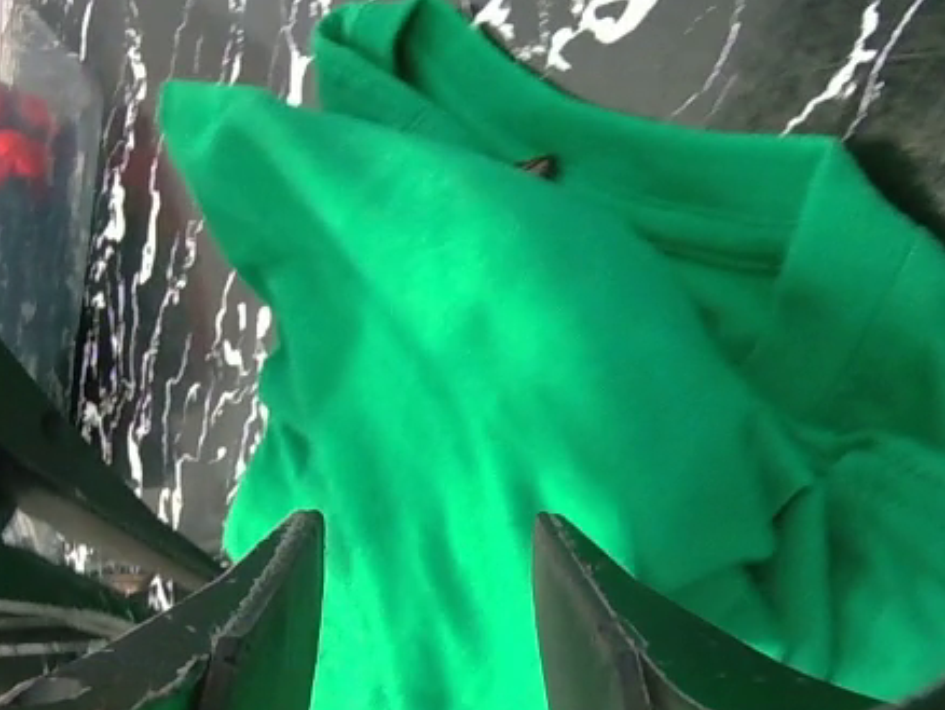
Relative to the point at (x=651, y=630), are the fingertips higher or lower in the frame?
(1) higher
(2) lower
(1)
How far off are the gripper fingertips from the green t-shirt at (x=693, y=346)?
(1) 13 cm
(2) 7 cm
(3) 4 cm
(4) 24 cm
(2)
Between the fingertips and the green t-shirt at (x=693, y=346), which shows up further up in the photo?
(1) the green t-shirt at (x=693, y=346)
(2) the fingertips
(1)
